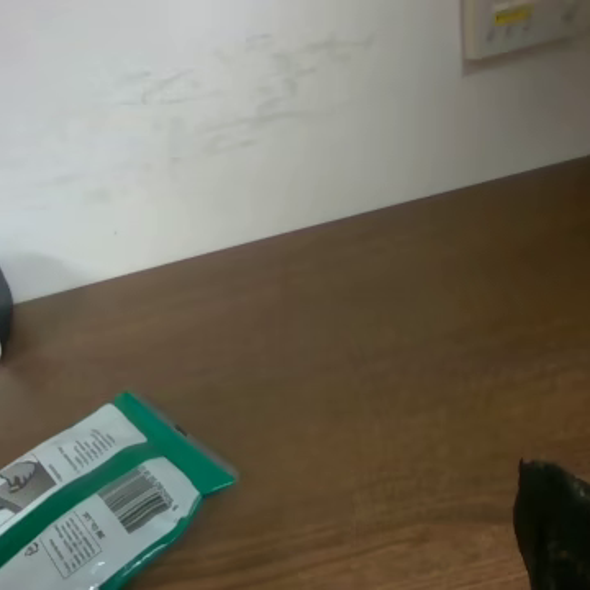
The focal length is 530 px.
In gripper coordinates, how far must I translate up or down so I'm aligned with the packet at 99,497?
16.7 centimeters down

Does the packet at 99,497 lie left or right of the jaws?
left

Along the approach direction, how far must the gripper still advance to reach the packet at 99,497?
around 16.1 centimeters

